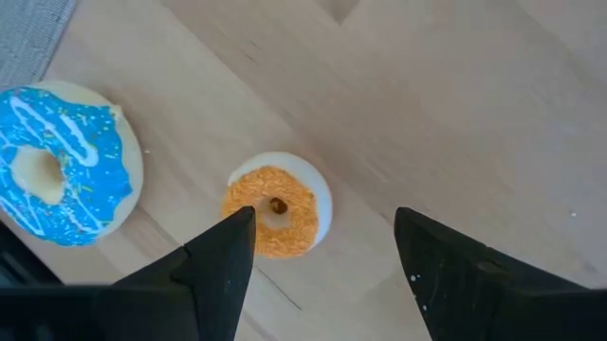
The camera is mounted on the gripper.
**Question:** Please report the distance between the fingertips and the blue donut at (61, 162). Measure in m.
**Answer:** roughly 0.129 m

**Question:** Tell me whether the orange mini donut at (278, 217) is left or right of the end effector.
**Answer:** left

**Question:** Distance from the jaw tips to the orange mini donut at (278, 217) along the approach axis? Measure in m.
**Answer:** roughly 0.026 m

